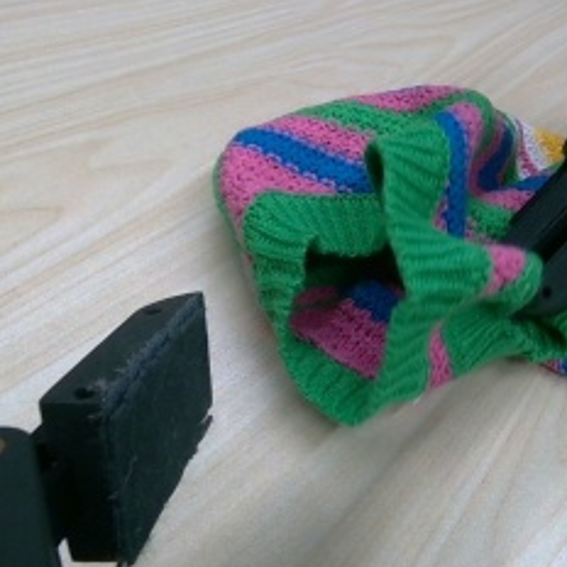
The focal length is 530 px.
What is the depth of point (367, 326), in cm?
15.5
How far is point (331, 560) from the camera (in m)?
0.129
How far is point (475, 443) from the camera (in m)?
0.157
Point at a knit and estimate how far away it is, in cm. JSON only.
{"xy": [362, 206], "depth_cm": 15.1}
